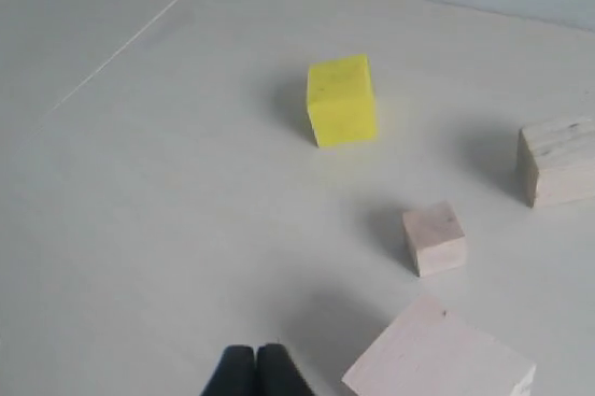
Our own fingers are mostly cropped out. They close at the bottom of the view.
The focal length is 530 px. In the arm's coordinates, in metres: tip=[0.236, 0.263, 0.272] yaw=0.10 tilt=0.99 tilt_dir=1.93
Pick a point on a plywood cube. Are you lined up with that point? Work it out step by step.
Plywood cube: pixel (557, 161)
Spot straight below the gripper: below the picture
Offset right in the picture ≈ 0.155 m
Offset up in the picture ≈ 0.240 m
Picture right, in the arm's axes = (cos(yaw), sin(yaw)) = (cos(0.10), sin(0.10)) = (0.995, 0.100)
Picture up, in the arm's axes = (-sin(yaw), cos(yaw)) = (-0.100, 0.995)
Move = offset right * picture right + offset up * picture up = 0.155 * (0.995, 0.100) + 0.240 * (-0.100, 0.995) = (0.130, 0.254) m
New position = tip + move = (0.236, 0.263) + (0.130, 0.254) = (0.366, 0.517) m
Length of the move = sqrt(0.130^2 + 0.254^2) = 0.285 m
Lined up (within 0.02 m)? 0.285 >= 0.02, so no
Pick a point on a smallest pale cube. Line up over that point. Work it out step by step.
Smallest pale cube: pixel (434, 240)
Spot straight below the gripper: below the picture
Offset right in the picture ≈ 0.054 m
Offset up in the picture ≈ 0.191 m
Picture right, in the arm's axes = (cos(yaw), sin(yaw)) = (cos(0.10), sin(0.10)) = (0.995, 0.100)
Picture up, in the arm's axes = (-sin(yaw), cos(yaw)) = (-0.100, 0.995)
Move = offset right * picture right + offset up * picture up = 0.054 * (0.995, 0.100) + 0.191 * (-0.100, 0.995) = (0.035, 0.195) m
New position = tip + move = (0.236, 0.263) + (0.035, 0.195) = (0.271, 0.458) m
Length of the move = sqrt(0.035^2 + 0.195^2) = 0.198 m
Already lined up (within 0.02 m)? 0.198 >= 0.02, so no
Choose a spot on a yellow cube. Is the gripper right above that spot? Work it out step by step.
Yellow cube: pixel (342, 99)
Spot straight below the gripper: below the picture
Offset right in the picture ≈ -0.001 m
Offset up in the picture ≈ 0.363 m
Picture right, in the arm's axes = (cos(yaw), sin(yaw)) = (cos(0.10), sin(0.10)) = (0.995, 0.100)
Picture up, in the arm's axes = (-sin(yaw), cos(yaw)) = (-0.100, 0.995)
Move = offset right * picture right + offset up * picture up = -0.001 * (0.995, 0.100) + 0.363 * (-0.100, 0.995) = (-0.037, 0.361) m
New position = tip + move = (0.236, 0.263) + (-0.037, 0.361) = (0.199, 0.624) m
Length of the move = sqrt((-0.037)^2 + 0.361^2) = 0.363 m
Lined up (within 0.02 m)? 0.363 >= 0.02, so no
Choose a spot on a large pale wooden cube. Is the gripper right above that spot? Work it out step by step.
Large pale wooden cube: pixel (439, 393)
Spot straight below the gripper: below the picture
Offset right in the picture ≈ 0.037 m
Offset up in the picture ≈ 0.059 m
Picture right, in the arm's axes = (cos(yaw), sin(yaw)) = (cos(0.10), sin(0.10)) = (0.995, 0.100)
Picture up, in the arm's axes = (-sin(yaw), cos(yaw)) = (-0.100, 0.995)
Move = offset right * picture right + offset up * picture up = 0.037 * (0.995, 0.100) + 0.059 * (-0.100, 0.995) = (0.031, 0.062) m
New position = tip + move = (0.236, 0.263) + (0.031, 0.062) = (0.267, 0.325) m
Length of the move = sqrt(0.031^2 + 0.062^2) = 0.069 m
Lined up (within 0.02 m)? 0.069 >= 0.02, so no
